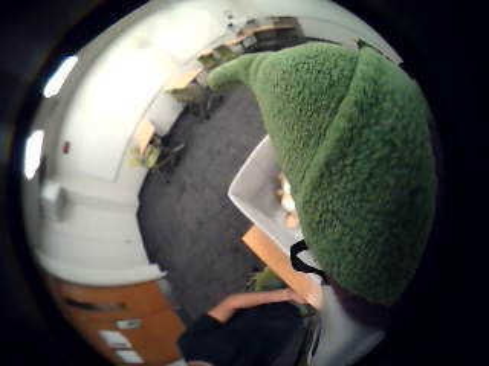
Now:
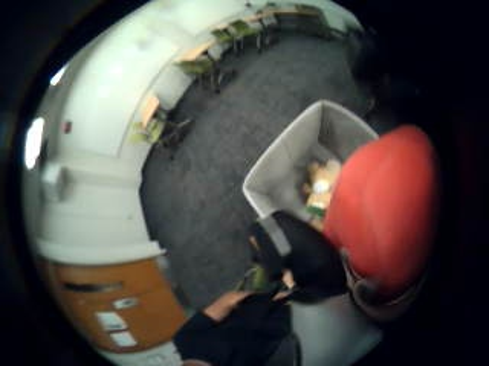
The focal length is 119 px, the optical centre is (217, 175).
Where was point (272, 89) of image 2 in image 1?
[258, 110]
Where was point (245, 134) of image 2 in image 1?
[236, 155]
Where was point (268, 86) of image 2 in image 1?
[253, 108]
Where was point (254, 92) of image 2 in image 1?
[241, 114]
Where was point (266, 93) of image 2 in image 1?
[252, 115]
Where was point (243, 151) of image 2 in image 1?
[236, 170]
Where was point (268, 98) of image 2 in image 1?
[254, 119]
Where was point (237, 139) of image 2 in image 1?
[229, 160]
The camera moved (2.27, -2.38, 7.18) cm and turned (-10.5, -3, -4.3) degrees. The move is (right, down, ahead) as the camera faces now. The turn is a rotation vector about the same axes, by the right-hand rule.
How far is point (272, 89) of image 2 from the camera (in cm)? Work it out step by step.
In image 1: (258, 110)
Lens distortion: too large to triangulate
Estimated depth ≈ 129.9 cm
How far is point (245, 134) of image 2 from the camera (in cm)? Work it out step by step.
In image 1: (236, 155)
Lens distortion: small
With the camera's turn undone = (236, 155) rotated by (10.5, 3, 4.3) degrees = (246, 133)
Parallax in x = 246 − 245 = 1 px, too small to triangulate
Estimated depth ≈ 140.9 cm
